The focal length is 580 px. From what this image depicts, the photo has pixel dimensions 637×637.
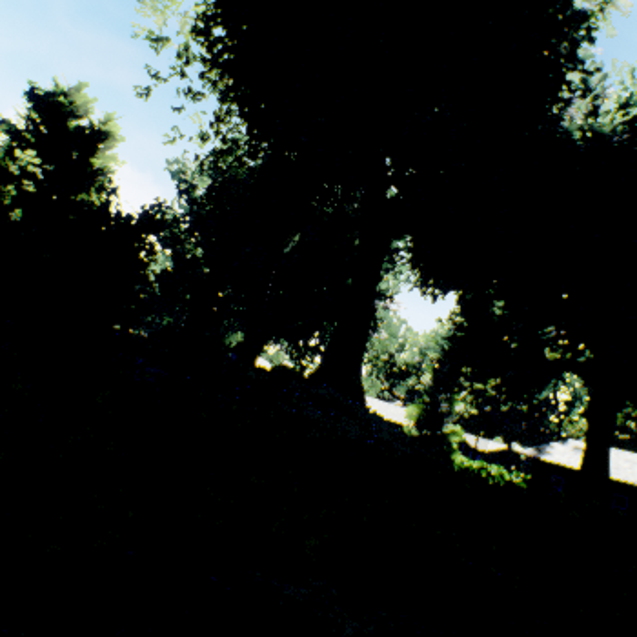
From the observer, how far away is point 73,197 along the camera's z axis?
4909 cm

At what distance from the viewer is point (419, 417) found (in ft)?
270

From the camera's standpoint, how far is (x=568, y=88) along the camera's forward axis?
23.2m

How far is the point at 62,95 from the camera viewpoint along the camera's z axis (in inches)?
1976

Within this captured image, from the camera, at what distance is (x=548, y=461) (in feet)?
149

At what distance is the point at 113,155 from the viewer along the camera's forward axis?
5373 cm

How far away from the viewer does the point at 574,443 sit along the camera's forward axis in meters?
50.0

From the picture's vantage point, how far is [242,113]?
36.3m

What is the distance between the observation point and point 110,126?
51.1 m
